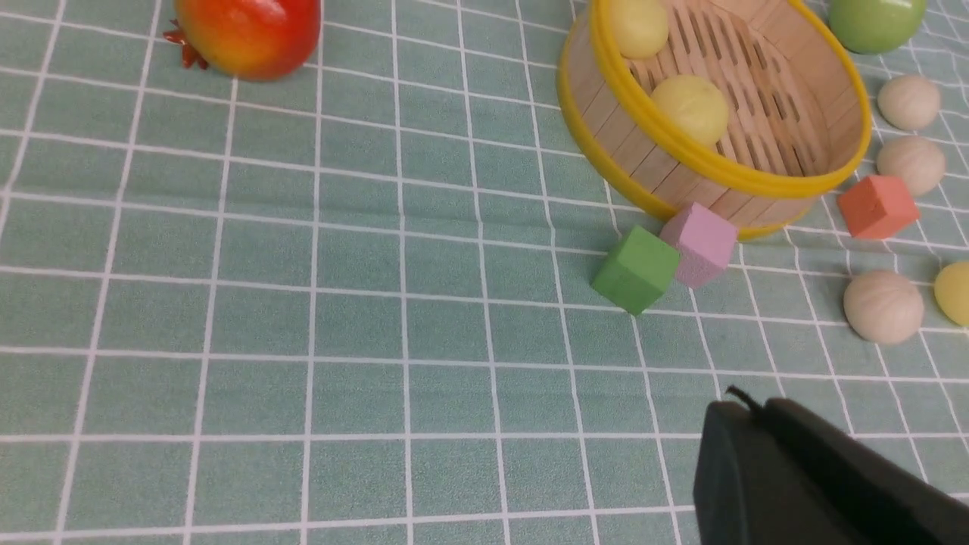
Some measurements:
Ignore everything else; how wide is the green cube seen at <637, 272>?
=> The true width of the green cube seen at <637, 272> is 4cm.
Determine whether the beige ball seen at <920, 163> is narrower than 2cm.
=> no
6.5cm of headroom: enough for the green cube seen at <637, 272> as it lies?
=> yes
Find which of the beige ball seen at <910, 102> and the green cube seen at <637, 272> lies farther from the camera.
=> Of the beige ball seen at <910, 102> and the green cube seen at <637, 272>, the one sitting further away is the beige ball.
